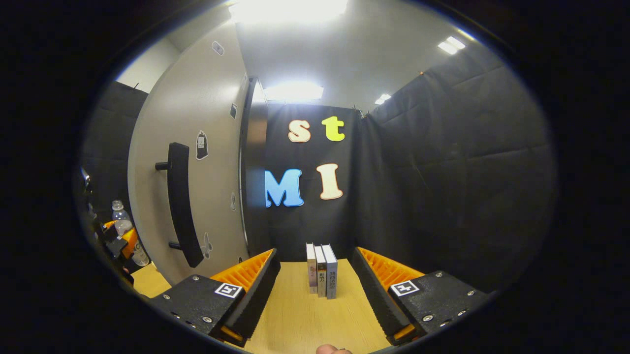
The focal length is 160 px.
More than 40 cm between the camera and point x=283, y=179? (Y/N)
Y
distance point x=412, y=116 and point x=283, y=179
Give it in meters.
Somewhere around 0.77 m.
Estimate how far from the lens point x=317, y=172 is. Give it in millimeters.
Roughly 934 mm.
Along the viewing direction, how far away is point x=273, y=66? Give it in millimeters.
1584 mm from the camera.
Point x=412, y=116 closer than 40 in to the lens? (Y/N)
Y
